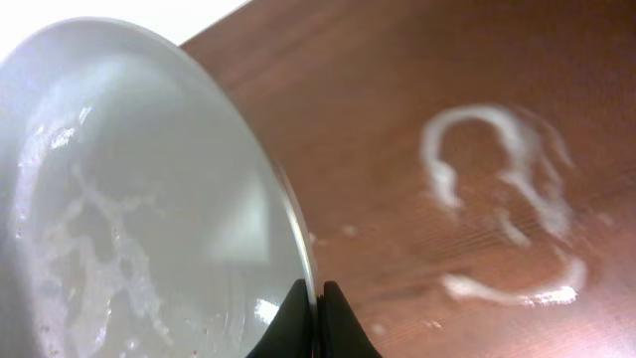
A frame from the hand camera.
Estimate the camera's range to pixel (586, 235).
The camera is 27.4 centimetres from pixel (586, 235).
Can you tell how far pixel (537, 93) is from the camera?
Its depth is about 31.2 centimetres.
How far from the camera would you say pixel (398, 209) is?
It's roughly 32.2 centimetres from the lens.
Distance of pixel (363, 38) from the lens?
It's about 38.0 centimetres away.
Give an estimate of the distance between pixel (586, 235) and pixel (229, 35).
Somewhere around 45.7 centimetres.
Which sits further from the lens, pixel (607, 244) or pixel (229, 35)?
It would be pixel (229, 35).
I want to know how far pixel (479, 172) is from the camera.
It's 30.9 centimetres away.
